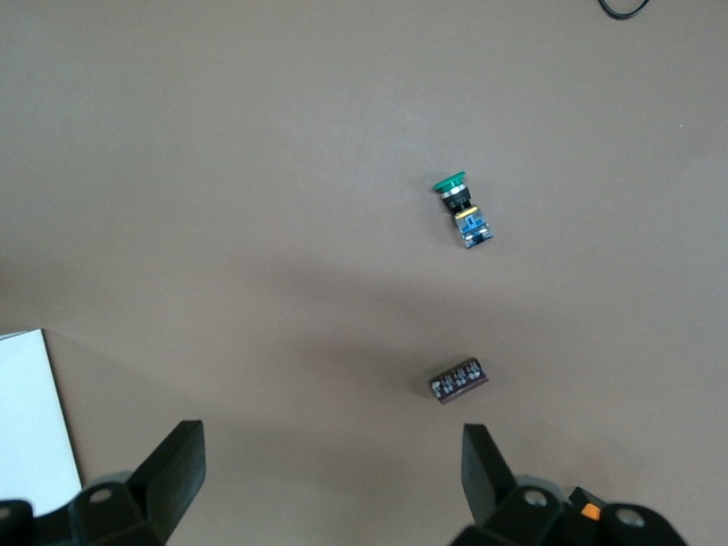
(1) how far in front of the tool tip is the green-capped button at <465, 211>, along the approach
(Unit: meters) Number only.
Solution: 0.311
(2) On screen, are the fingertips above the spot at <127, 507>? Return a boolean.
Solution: True
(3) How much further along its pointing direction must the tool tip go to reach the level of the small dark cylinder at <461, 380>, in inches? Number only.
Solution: 12.9
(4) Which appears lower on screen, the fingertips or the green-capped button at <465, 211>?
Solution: The fingertips
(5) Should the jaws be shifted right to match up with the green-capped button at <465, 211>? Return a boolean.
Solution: True
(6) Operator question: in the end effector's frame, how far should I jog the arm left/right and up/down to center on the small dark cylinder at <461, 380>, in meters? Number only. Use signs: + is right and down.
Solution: 0.122, 0.100
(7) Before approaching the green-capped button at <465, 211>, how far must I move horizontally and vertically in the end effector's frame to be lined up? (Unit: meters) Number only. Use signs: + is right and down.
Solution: 0.118, -0.091
